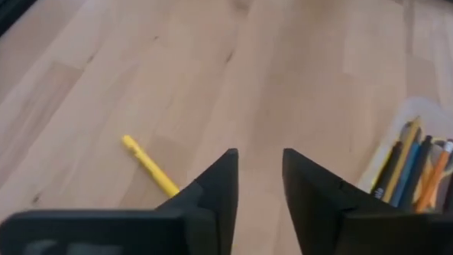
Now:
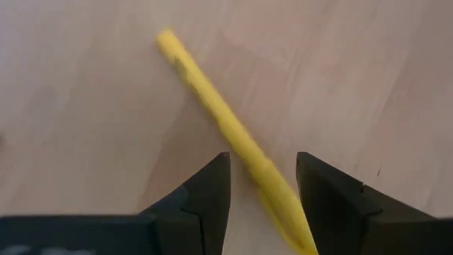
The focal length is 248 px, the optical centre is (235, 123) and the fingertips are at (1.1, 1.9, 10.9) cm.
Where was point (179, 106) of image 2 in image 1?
[133, 171]
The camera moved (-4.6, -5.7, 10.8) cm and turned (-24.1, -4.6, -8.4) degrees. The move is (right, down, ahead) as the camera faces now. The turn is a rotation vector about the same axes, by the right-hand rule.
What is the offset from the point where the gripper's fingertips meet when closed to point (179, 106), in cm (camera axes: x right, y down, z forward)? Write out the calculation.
In image 1: (133, 171)
Lens distortion: small
With the camera's turn undone = (133, 171) rotated by (24.1, 4.6, 8.4) degrees = (156, 51)
Disparity in y = 51 - 106 = -55 px
Pixels from centre = 51 - 123 = -72 px
Depth = (focal length * move down - pixels from centre * move ahead) / disparity = (248 * (-5.7) - (-72) * 10.8) / (-55) = (-1413.6 - (-777.6)) / (-55) = -636 / (-55) = 11.6 cm
Right of the camera = (x - centre x) * depth / focal length = (179 - 235) * 11.6 / 248 = -2.6 cm
Down from the camera = (y - centre y) * depth / focal length = (106 - 123) * 11.6 / 248 = -0.8 cm
From the fingertips = (right, down, depth) - fingertips = (-2.6, -0.8, 11.6) - (1.1, 1.9, 10.9) = (-3.7, -2.7, 0.7) cm
Between the fingers? no
